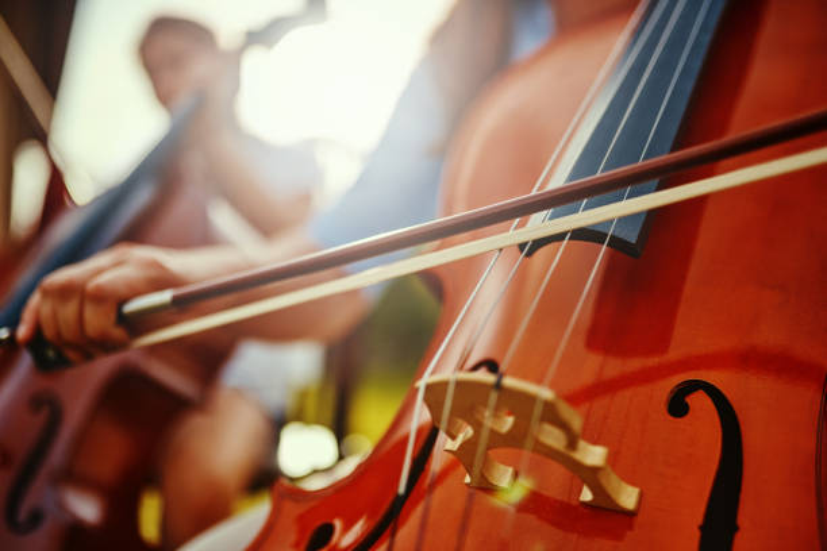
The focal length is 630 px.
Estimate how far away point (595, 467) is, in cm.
23.9
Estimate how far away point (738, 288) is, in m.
0.311
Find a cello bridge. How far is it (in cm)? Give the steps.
Pixel: (518, 430)
Edges: (418, 384), (639, 494)
Size in pixels = sqrt((639 - 418)^2 + (494 - 384)^2) = 247 px
Actual size: about 9.8 cm
Depth = focal length * actual size / size in pixels = 630 * 9.8 / 247 = 25.0 cm
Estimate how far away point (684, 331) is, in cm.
30.3
